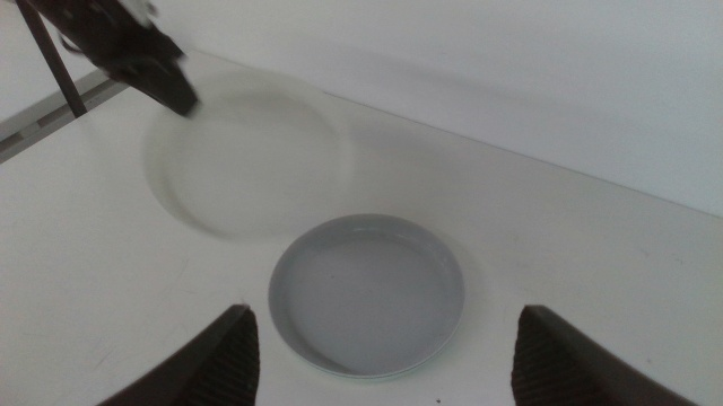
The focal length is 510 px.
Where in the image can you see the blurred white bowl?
(250,158)

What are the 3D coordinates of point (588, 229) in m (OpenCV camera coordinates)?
(0.250, 0.031, 0.568)

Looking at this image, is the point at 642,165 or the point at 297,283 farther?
the point at 642,165

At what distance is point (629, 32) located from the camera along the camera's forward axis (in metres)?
0.51

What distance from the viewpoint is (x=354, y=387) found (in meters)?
0.45

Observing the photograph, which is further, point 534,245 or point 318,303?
point 534,245

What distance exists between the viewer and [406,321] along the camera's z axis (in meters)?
0.49

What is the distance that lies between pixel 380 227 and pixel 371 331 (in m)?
0.12

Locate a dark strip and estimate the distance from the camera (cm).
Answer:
(46, 113), 81.0 cm

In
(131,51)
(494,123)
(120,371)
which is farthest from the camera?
(494,123)

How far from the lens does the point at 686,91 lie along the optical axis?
51.2 cm

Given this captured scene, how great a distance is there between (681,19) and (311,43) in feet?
1.50

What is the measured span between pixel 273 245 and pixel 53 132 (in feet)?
1.34

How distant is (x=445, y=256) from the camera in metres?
0.53

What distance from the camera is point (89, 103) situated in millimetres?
795

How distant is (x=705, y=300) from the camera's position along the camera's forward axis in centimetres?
49.5

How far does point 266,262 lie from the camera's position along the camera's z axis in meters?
0.55

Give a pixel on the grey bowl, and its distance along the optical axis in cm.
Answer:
(367, 294), 51.0 cm

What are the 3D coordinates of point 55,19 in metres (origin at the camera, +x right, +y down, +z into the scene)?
(-0.215, -0.128, 0.361)

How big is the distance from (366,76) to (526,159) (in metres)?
0.25
